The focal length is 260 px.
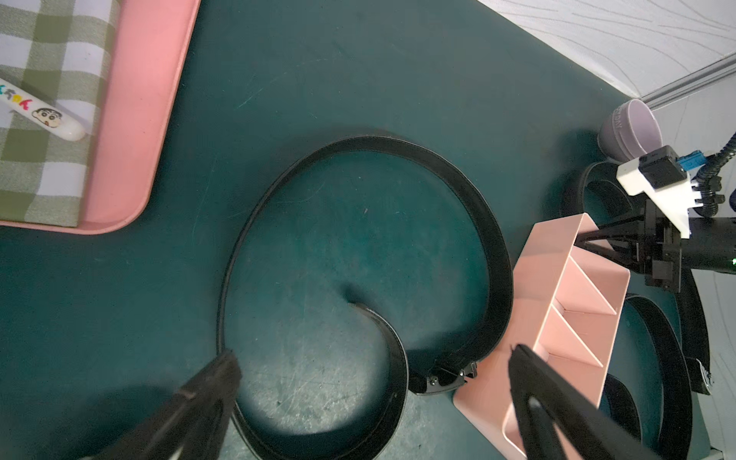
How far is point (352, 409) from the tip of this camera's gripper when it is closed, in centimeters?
19.7

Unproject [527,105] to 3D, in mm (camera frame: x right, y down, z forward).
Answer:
(283, -195, 450)

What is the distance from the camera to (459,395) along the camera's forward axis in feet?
0.96

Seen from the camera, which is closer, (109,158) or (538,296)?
(109,158)

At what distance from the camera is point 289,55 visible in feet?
0.95

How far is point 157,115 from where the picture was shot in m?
0.23

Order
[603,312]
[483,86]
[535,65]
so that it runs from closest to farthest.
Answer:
[603,312], [483,86], [535,65]

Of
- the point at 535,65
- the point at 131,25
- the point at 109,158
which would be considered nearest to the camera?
the point at 109,158

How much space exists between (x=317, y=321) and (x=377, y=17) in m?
0.37

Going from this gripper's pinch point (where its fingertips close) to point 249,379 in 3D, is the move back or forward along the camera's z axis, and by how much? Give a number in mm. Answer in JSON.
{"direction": "forward", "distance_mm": 128}

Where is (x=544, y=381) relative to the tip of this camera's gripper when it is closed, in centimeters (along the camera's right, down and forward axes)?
(5.2, -0.8, -2.1)

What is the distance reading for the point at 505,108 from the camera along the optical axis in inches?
16.75

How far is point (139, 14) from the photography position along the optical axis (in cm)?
23.4

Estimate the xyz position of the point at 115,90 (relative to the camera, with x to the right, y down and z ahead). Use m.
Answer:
(-0.212, -0.107, 0.218)

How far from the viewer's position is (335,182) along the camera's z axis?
0.29 m

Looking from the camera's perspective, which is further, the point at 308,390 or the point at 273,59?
the point at 273,59

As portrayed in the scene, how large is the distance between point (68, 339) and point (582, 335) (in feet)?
1.75

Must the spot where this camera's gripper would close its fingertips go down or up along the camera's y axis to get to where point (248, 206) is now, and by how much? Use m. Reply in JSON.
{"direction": "up", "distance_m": 0.067}

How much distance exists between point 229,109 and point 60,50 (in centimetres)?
12.2

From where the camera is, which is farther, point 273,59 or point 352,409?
point 273,59

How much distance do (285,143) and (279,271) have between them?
0.412 feet

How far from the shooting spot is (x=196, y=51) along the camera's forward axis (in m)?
0.25

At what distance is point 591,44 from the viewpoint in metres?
0.52

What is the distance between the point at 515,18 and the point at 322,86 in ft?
1.38

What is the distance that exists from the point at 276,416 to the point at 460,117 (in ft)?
1.33

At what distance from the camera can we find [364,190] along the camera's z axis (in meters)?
0.30

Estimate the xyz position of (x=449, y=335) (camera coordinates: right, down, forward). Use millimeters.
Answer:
(101, 125, 311)
